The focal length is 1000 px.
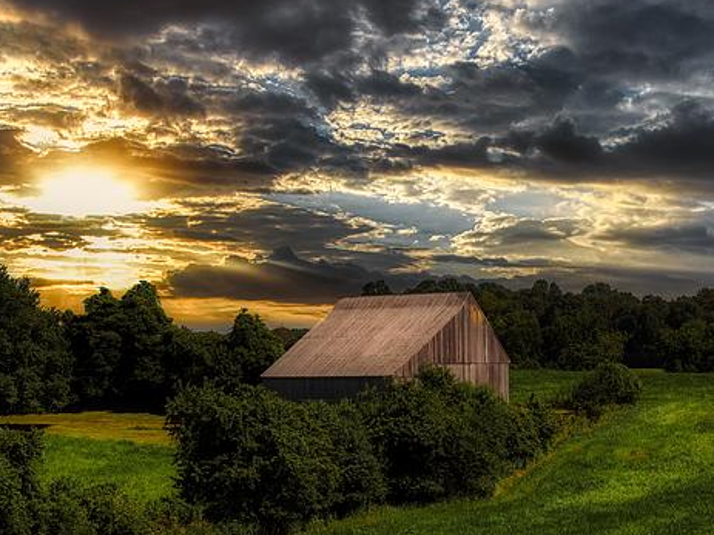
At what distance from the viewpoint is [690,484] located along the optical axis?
49.8m

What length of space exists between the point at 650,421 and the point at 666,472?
579 inches

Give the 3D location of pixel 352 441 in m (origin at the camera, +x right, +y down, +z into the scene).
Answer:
(-0.21, 8.34, 47.38)

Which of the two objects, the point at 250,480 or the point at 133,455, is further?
the point at 133,455

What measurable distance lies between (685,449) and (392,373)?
1865 centimetres

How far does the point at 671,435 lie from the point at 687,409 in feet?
29.4

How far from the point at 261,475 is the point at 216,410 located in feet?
11.9

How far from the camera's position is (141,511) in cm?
3734

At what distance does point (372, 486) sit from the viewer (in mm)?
47279

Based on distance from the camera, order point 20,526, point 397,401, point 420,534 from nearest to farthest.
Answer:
1. point 20,526
2. point 420,534
3. point 397,401

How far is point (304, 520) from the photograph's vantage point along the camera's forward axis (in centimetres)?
4420

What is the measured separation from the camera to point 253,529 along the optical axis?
42672 millimetres

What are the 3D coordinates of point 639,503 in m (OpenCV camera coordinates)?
(13.52, 11.31, 47.01)

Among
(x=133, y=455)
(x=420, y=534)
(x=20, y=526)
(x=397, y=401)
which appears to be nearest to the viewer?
(x=20, y=526)

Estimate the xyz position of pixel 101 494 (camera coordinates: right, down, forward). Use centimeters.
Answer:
(-946, 841, 3692)

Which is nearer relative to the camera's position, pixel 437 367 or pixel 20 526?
pixel 20 526

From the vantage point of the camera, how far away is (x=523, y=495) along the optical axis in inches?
2004

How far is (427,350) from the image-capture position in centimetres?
6670

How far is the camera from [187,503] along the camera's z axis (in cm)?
4359

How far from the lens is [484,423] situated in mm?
53354

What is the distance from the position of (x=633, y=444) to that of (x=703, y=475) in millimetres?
9668

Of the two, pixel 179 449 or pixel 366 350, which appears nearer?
pixel 179 449

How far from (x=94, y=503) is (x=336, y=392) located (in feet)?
103
